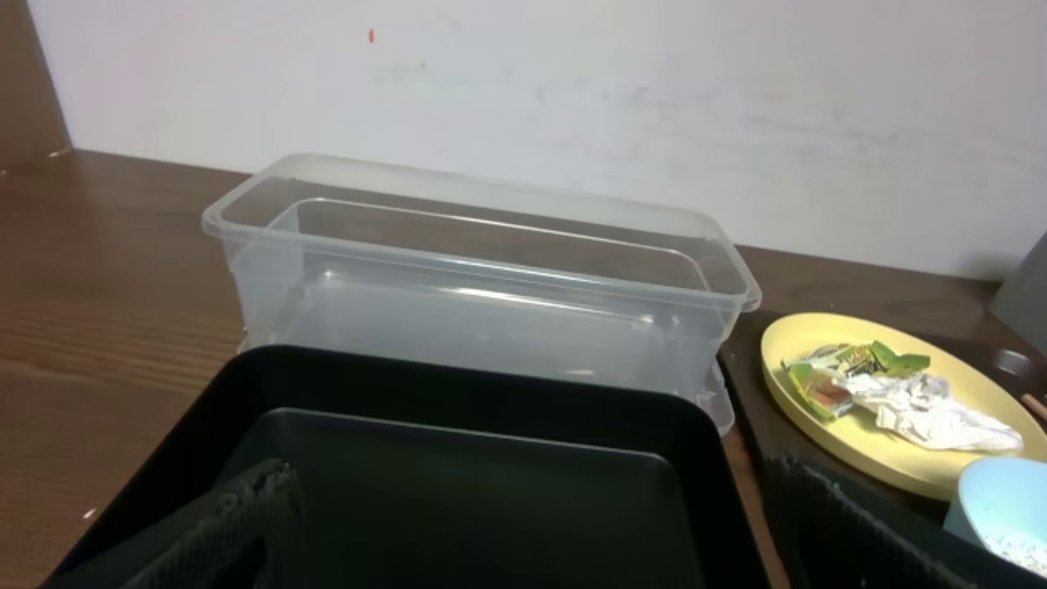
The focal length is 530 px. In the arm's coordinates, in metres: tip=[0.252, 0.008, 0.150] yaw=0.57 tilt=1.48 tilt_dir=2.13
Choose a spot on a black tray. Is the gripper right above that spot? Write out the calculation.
Black tray: pixel (493, 480)
Spot straight below the gripper: below the image
Gap right in the image ~ 0.007 m
Gap up in the image ~ 0.133 m
Image right, in the arm's axes = (cos(yaw), sin(yaw)) = (cos(0.57), sin(0.57)) = (0.842, 0.540)
Image up, in the arm's axes = (-sin(yaw), cos(yaw)) = (-0.540, 0.842)
Move = gap right * image right + gap up * image up = 0.007 * (0.842, 0.540) + 0.133 * (-0.540, 0.842) = (-0.066, 0.116) m
New position = tip + move = (0.252, 0.008) + (-0.066, 0.116) = (0.186, 0.124) m
Distance to move = sqrt((-0.066)**2 + 0.116**2) = 0.133 m
Lined up (within 0.02 m)? 0.133 >= 0.02, so no
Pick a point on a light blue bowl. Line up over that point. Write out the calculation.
Light blue bowl: pixel (1002, 496)
Spot straight below the gripper: below the image
Gap right in the image ~ 0.283 m
Gap up in the image ~ 0.125 m
Image right, in the arm's axes = (cos(yaw), sin(yaw)) = (cos(0.57), sin(0.57)) = (0.842, 0.540)
Image up, in the arm's axes = (-sin(yaw), cos(yaw)) = (-0.540, 0.842)
Move = gap right * image right + gap up * image up = 0.283 * (0.842, 0.540) + 0.125 * (-0.540, 0.842) = (0.171, 0.258) m
New position = tip + move = (0.252, 0.008) + (0.171, 0.258) = (0.423, 0.266) m
Distance to move = sqrt(0.171**2 + 0.258**2) = 0.310 m
Already lined up (within 0.02 m)? 0.310 >= 0.02, so no
